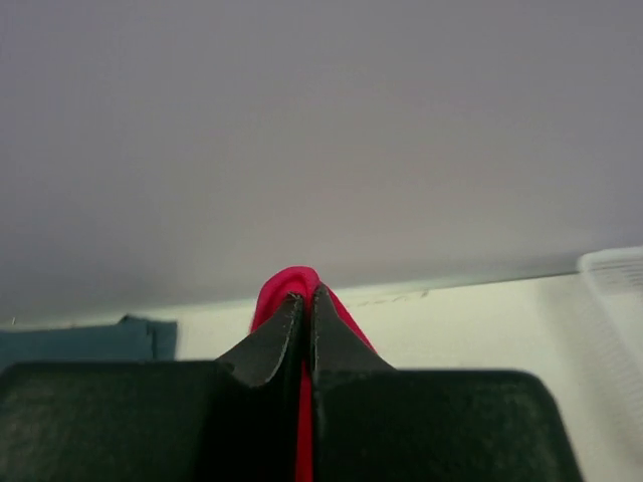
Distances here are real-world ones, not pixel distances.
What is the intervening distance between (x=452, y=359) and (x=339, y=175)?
0.39 m

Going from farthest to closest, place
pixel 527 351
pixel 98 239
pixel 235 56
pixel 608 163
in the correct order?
pixel 527 351
pixel 608 163
pixel 98 239
pixel 235 56

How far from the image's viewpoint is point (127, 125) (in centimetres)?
35.1

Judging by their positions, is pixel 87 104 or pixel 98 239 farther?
pixel 98 239

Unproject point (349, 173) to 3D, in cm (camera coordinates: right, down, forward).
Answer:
(2.5, -8.3, 46.1)

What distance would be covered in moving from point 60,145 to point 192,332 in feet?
1.16

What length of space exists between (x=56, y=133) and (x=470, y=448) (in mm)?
416

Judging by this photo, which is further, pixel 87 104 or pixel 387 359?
pixel 387 359

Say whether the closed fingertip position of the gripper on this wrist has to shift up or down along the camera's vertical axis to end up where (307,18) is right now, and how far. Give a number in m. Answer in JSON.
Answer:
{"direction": "up", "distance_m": 0.206}

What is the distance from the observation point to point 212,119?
366 millimetres

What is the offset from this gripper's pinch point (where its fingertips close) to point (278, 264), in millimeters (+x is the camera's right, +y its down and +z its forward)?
(-64, 6, 431)

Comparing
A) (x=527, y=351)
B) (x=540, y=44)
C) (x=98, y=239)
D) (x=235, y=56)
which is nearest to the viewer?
(x=235, y=56)

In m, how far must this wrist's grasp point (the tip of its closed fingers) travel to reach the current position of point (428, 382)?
0.12

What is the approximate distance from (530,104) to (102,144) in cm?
44.8

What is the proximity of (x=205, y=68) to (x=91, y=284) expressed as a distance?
0.35 m

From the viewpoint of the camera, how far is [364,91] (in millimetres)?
377

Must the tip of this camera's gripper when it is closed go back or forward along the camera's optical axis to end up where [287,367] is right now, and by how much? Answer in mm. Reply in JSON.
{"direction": "back", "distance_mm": 70}

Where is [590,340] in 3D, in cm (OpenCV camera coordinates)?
(48.4, 17.9, 71.5)

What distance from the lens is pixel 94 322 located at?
598 mm

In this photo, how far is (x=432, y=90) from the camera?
0.39 m

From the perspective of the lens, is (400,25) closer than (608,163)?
Yes

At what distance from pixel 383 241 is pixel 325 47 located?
1.033 ft

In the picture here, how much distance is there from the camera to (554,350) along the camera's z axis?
69.3 cm

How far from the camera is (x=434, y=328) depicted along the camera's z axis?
0.69 metres

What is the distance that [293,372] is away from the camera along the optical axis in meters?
0.08

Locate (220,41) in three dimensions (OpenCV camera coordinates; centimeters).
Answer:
(-8.6, -16.3, 31.2)

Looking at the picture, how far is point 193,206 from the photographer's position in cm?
44.8
